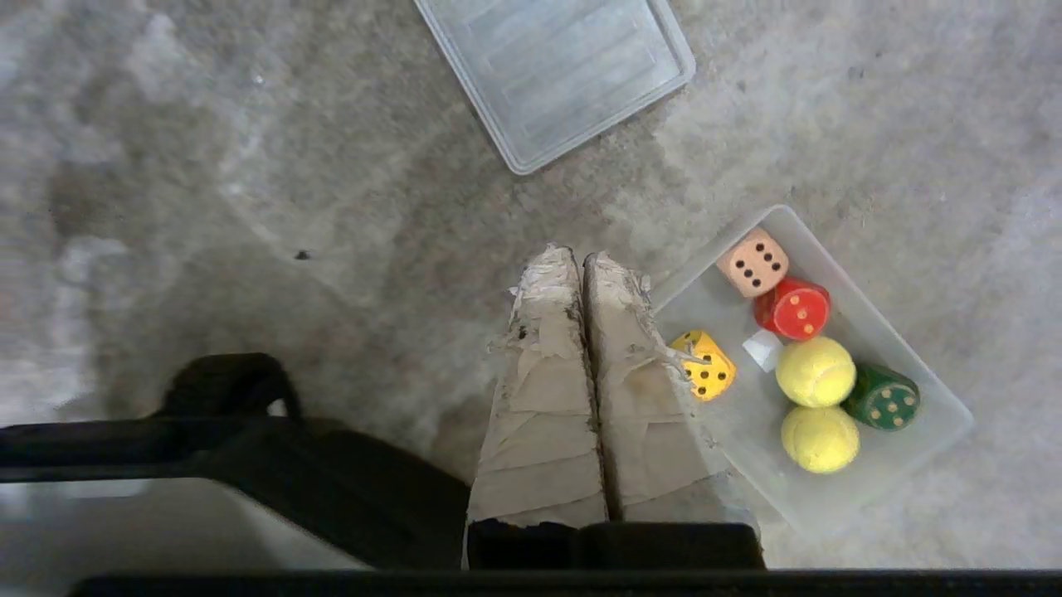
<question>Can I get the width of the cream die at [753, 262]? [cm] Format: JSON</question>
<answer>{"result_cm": 5}</answer>
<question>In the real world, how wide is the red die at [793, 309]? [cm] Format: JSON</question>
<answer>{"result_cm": 6}</answer>
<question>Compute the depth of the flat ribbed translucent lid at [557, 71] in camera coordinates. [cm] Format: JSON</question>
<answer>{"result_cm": 46}</answer>
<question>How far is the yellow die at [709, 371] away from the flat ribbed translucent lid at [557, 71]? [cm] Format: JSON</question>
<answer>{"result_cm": 29}</answer>
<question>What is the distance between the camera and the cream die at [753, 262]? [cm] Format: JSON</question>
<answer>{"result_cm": 45}</answer>
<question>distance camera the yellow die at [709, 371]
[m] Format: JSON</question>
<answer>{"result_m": 0.47}</answer>
